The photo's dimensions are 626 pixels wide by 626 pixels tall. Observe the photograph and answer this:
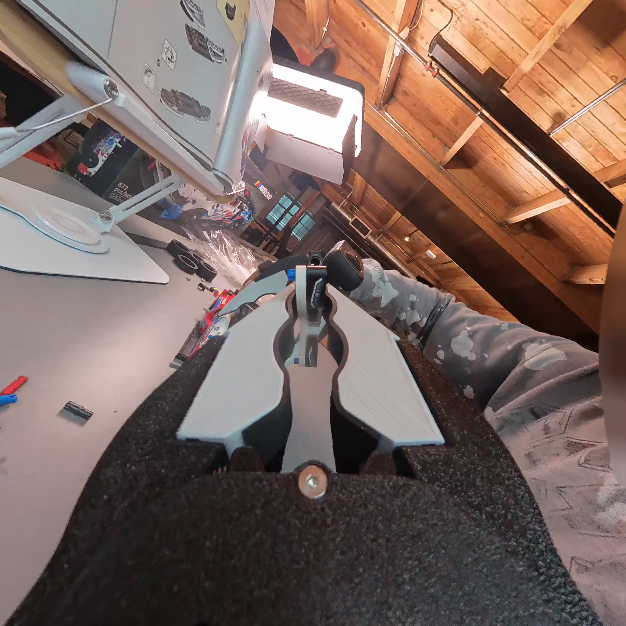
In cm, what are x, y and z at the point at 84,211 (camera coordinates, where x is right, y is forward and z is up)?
(-33.2, 38.1, 14.8)

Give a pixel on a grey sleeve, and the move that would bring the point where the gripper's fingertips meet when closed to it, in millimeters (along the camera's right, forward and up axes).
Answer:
(457, 342), offset (227, 260, -60)

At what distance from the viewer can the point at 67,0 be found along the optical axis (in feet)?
0.532

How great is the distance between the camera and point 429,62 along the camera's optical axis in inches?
95.30

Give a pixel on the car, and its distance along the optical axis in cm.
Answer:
[213, 321], 33.5 cm

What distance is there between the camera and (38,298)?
0.703 feet

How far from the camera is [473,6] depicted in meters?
2.248

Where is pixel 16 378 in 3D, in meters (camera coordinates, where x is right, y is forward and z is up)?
(-0.176, 0.156, -0.039)

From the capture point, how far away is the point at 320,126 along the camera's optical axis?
636 millimetres

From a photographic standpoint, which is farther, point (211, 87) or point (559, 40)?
point (559, 40)

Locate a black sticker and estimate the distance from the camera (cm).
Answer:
[316,287], 12.8 cm

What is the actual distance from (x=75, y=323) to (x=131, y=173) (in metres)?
0.401

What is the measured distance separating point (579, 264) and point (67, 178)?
525.4 cm

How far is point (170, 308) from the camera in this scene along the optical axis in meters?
0.352

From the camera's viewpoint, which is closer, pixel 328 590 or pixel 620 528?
pixel 328 590

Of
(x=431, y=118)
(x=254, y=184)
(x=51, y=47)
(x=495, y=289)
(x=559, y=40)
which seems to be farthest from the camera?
(x=495, y=289)

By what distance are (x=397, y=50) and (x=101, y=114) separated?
3.840 meters

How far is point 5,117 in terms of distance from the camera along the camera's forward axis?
5.354ft

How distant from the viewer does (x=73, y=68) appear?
0.184m

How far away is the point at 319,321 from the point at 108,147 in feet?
1.850
